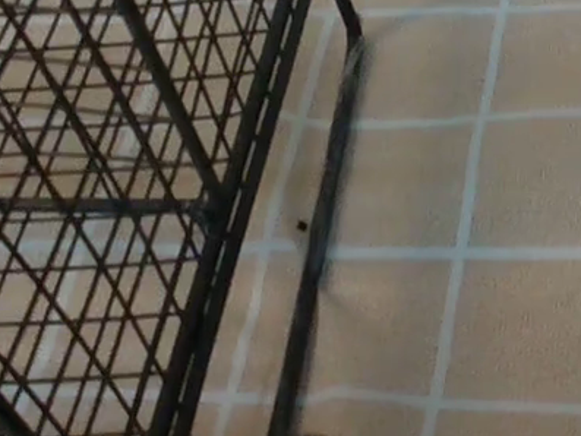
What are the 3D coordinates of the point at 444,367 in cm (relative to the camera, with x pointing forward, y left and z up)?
(29.5, -3.4, -3.4)

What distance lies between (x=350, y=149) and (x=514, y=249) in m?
0.056

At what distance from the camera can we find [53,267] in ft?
1.114

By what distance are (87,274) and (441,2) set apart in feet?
0.396

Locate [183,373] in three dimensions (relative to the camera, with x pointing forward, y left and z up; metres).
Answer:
(0.257, 0.020, -0.029)

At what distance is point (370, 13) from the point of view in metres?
0.372

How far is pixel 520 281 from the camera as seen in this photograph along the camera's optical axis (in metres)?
0.303

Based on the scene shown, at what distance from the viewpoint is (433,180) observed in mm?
328

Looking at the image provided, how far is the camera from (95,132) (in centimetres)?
37.0

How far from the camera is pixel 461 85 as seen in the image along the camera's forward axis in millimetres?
346

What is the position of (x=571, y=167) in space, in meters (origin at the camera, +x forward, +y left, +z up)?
(0.319, -0.068, 0.012)

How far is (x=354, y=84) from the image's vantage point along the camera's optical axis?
0.355 metres

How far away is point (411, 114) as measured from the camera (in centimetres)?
34.4

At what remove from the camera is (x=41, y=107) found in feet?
1.236
